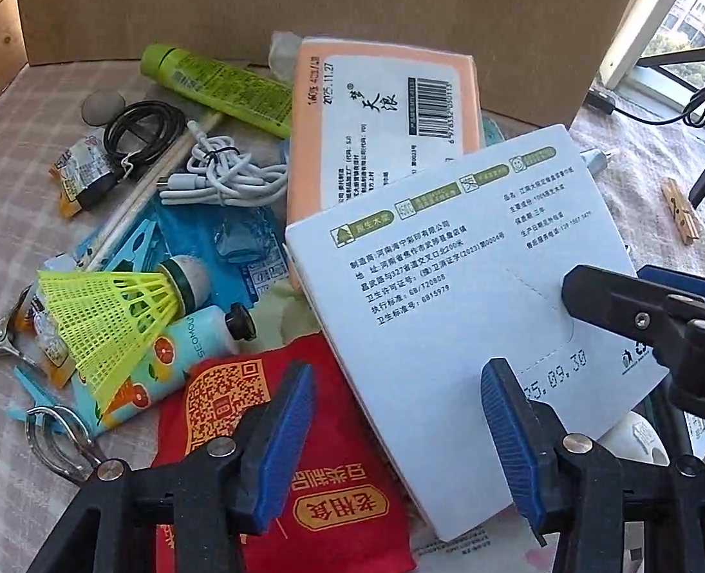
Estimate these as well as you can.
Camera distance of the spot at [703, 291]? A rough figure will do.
approx. 12 cm
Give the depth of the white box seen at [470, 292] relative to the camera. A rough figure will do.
approx. 12 cm
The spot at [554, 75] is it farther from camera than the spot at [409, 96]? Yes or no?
yes
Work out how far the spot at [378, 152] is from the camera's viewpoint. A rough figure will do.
approx. 16 cm
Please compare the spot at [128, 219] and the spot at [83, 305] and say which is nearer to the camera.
the spot at [83, 305]
